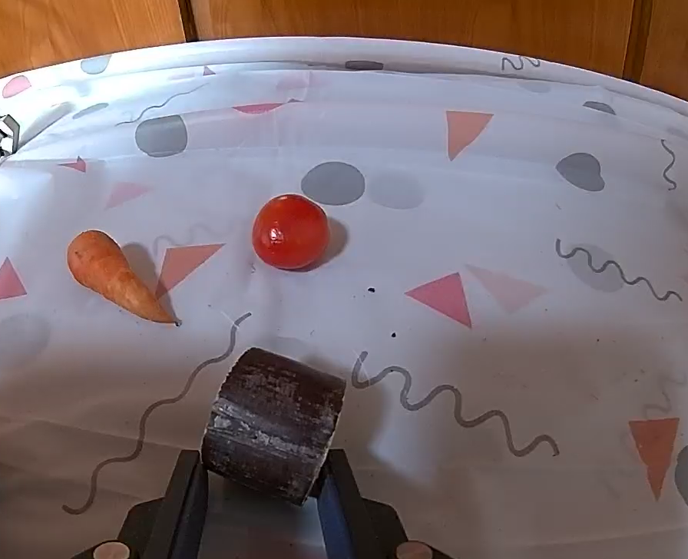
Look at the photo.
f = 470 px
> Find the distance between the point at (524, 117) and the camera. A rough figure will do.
~23 cm
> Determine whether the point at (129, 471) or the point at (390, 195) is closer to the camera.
the point at (129, 471)
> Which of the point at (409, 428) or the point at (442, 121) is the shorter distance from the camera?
the point at (409, 428)
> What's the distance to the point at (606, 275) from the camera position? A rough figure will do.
~19 cm
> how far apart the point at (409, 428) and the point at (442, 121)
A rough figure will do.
~16 cm
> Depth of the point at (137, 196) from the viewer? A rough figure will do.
~22 cm
